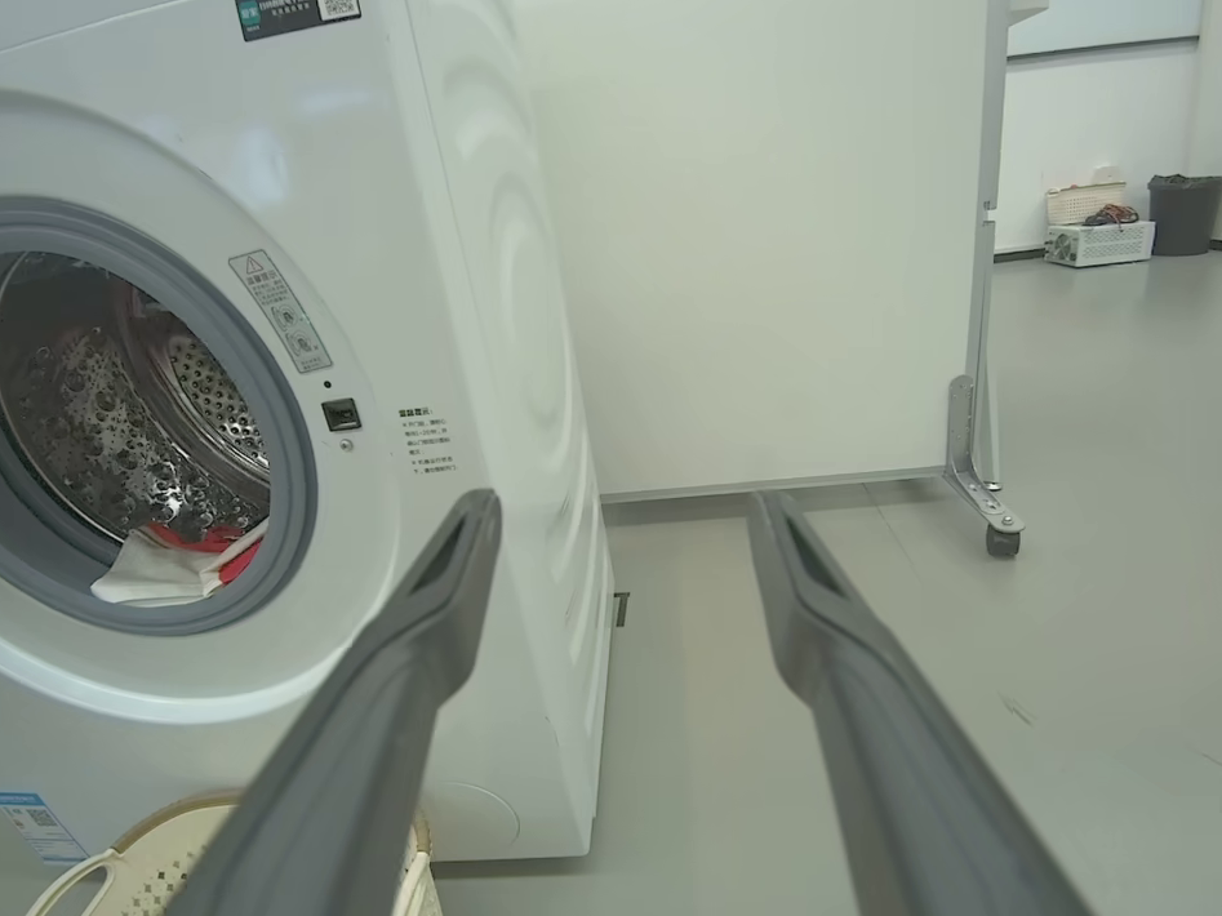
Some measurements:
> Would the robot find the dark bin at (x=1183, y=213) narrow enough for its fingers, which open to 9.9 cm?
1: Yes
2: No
2
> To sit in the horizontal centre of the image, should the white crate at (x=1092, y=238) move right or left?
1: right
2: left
2
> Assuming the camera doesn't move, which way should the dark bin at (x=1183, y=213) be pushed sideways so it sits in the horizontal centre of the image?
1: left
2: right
1
